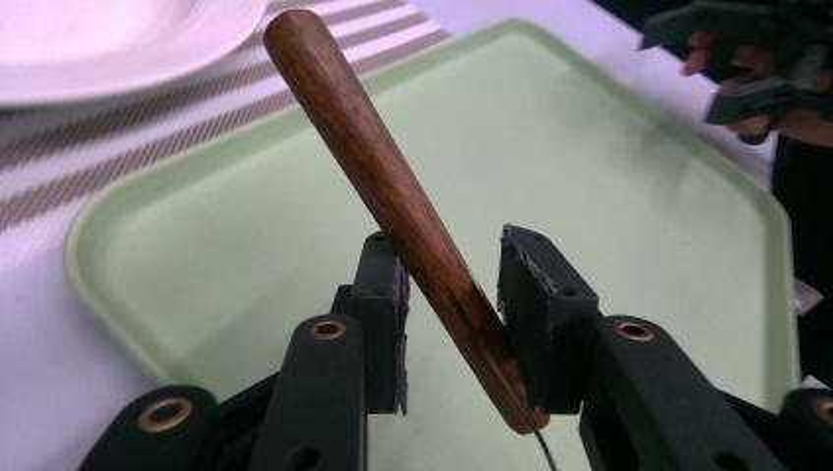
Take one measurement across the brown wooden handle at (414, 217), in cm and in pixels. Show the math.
Real size ≈ 1.0 cm
Endpoints: (388, 235), (430, 208)
Size in the image = √((430 − 388)² + (235 − 208)²) = 50 px
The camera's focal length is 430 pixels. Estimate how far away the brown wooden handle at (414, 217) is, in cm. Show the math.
Depth = focal length × real size / size in the image = 430 × 1.0 / 50 = 8.6 cm
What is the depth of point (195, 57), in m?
0.16
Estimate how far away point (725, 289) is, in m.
0.26
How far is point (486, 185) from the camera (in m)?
0.23
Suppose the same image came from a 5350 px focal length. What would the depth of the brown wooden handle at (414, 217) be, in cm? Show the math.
Depth = focal length × real size / size in the image = 5350 × 1.0 / 50 = 107.0 cm
